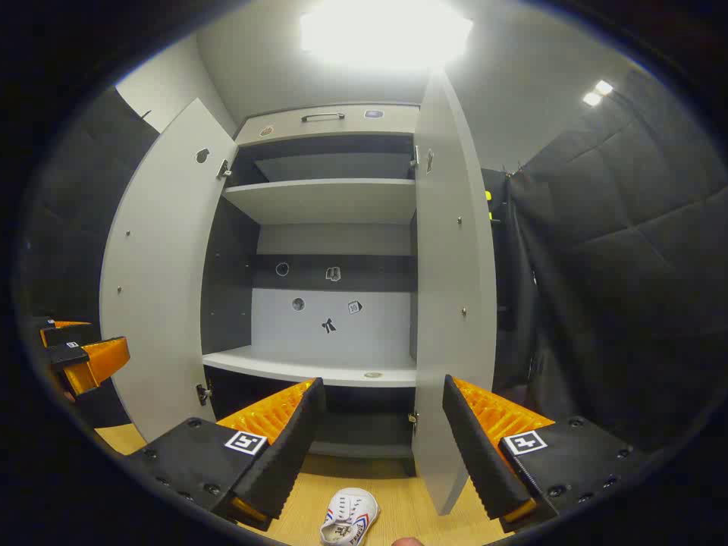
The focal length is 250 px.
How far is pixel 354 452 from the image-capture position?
0.406 metres

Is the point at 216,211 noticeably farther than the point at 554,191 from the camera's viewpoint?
No

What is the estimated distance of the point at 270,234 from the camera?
729 millimetres

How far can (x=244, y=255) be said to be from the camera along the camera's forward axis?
0.650 metres

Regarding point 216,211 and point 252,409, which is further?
point 216,211

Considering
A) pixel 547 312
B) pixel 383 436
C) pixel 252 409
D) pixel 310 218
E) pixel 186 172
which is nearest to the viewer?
pixel 252 409

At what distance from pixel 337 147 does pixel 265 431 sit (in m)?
0.633

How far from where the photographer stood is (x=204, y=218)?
17.52 inches

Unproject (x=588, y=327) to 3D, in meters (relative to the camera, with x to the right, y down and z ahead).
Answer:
(0.766, 0.184, 0.572)

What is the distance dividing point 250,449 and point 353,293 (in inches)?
24.45

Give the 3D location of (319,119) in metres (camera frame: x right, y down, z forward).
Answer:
(-0.113, -0.433, 0.501)

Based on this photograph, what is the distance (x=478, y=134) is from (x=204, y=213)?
1443 mm

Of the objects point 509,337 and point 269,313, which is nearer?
point 269,313

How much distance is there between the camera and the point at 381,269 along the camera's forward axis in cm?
68.5

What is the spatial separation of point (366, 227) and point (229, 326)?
0.490 metres

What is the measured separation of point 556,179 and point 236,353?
126.7 centimetres

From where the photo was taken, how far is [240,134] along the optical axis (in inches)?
19.93

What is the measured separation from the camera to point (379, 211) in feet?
2.013

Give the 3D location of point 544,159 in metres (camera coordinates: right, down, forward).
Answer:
(0.760, -0.589, 0.767)

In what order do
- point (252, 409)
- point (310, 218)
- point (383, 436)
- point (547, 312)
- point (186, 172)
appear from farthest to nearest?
point (547, 312)
point (310, 218)
point (383, 436)
point (186, 172)
point (252, 409)

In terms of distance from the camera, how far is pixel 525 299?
950mm

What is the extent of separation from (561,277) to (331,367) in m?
0.884

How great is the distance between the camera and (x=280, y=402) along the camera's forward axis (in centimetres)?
10.6
